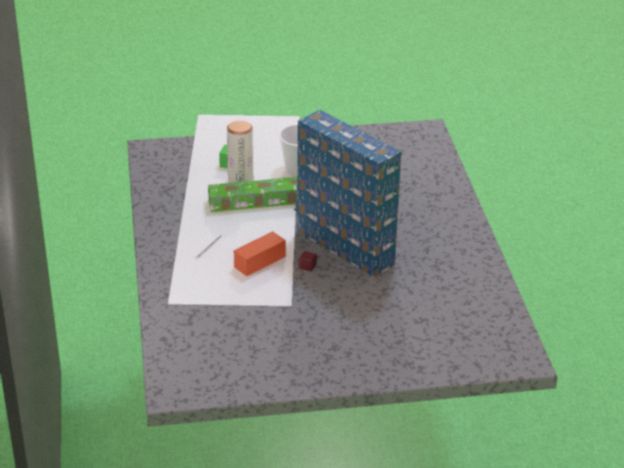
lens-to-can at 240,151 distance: 2.7 metres.
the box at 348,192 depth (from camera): 2.5 metres.
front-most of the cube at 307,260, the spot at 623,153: The cube at 307,260.
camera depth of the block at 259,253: 2.5 metres.
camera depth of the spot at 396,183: 2.5 metres.
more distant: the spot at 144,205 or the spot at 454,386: The spot at 144,205.
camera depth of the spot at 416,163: 2.9 metres.
